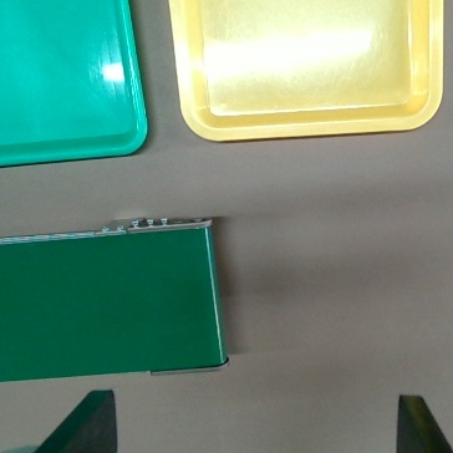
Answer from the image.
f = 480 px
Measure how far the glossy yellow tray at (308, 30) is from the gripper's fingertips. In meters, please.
0.43 meters.
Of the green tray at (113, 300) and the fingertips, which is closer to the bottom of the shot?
The fingertips.
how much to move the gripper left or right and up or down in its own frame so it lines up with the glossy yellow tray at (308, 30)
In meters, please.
0.03 meters right / 0.23 meters up.
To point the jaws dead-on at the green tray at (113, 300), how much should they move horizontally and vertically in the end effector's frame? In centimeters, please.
17 centimeters left / 5 centimeters down.
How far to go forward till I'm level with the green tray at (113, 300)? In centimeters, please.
32 centimeters.
